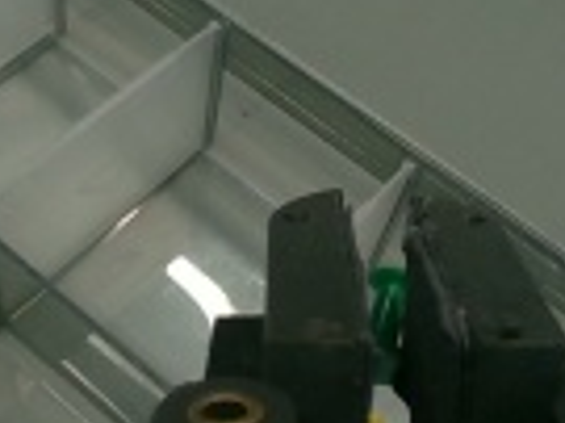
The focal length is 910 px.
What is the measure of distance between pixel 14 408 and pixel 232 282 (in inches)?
2.02

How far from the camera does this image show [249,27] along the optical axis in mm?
240

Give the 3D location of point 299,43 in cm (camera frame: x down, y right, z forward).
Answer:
(-4.4, 0.5, 23.8)

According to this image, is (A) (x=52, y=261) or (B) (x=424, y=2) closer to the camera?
(A) (x=52, y=261)

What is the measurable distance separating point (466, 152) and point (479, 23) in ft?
0.151

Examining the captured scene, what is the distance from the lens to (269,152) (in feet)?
0.705

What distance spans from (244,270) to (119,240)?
0.028 m

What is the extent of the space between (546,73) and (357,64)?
53 mm

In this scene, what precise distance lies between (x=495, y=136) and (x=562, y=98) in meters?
0.025

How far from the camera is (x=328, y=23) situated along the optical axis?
244 mm

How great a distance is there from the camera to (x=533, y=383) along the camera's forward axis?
69 millimetres

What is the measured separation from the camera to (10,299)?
6.77 inches

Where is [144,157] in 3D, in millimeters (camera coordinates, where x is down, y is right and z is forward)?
(-11, -28, 189)

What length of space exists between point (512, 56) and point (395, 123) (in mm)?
44

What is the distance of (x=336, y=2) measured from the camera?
249 millimetres

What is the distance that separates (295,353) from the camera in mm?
67

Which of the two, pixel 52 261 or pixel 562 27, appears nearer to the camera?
pixel 52 261

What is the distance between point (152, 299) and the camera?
19.3 centimetres

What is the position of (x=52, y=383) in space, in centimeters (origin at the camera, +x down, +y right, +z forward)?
(3.4, -4.5, 18.0)

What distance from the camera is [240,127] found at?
0.217 m
